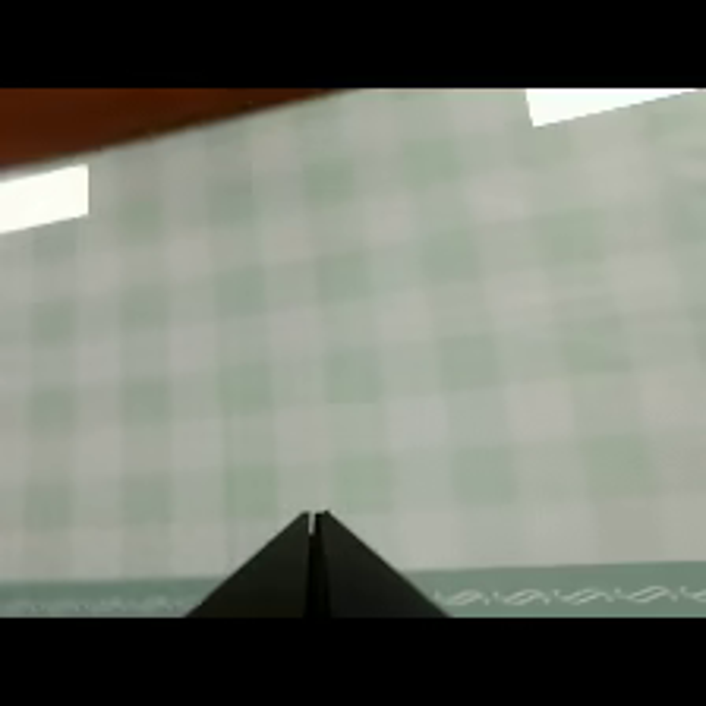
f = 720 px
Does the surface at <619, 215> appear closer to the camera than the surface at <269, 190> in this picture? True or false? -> True
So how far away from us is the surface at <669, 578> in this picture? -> Roughly 43.3 centimetres
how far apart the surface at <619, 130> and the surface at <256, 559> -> Roughly 47.1 centimetres
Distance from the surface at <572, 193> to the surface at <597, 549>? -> Roughly 24.4 centimetres
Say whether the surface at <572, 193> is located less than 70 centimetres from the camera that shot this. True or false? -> True
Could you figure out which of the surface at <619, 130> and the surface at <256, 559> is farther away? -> The surface at <619, 130>
